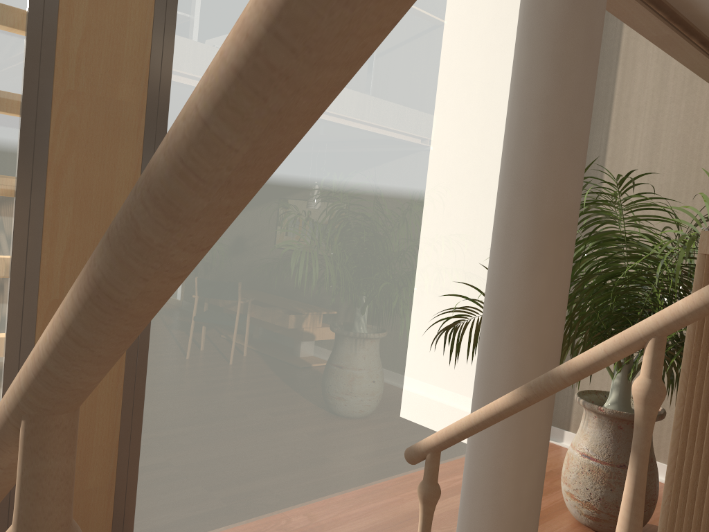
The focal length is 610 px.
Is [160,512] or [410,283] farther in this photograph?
[410,283]

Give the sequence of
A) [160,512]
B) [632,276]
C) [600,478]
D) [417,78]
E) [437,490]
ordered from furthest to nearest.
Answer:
[417,78] > [600,478] > [632,276] > [160,512] > [437,490]

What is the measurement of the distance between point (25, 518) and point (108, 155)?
2.31 meters

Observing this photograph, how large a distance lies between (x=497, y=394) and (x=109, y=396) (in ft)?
5.77

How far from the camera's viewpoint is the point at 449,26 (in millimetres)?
3754

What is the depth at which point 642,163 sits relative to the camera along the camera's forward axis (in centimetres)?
453

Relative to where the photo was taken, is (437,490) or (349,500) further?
(349,500)

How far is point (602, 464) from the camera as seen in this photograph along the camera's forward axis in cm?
334

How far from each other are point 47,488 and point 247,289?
2.66 metres

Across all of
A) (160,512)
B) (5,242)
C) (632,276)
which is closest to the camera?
(5,242)

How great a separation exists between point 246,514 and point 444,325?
1.73 m

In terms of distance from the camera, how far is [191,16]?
262 centimetres

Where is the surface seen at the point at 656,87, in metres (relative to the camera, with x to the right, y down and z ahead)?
(2.20, -1.30, 4.47)

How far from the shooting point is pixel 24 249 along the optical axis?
228 centimetres

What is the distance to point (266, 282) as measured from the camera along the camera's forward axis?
10.0 feet

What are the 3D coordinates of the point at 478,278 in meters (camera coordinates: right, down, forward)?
(0.87, 0.08, 4.29)

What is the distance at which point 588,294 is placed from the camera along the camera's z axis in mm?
3248

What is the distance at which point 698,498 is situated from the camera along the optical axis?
1261 mm

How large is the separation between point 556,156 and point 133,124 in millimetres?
1765

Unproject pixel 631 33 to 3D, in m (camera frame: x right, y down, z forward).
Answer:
(2.08, -1.75, 4.62)

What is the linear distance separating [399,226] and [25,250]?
6.73ft

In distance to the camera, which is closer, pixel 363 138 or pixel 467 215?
pixel 363 138

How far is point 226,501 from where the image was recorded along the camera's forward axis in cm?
305
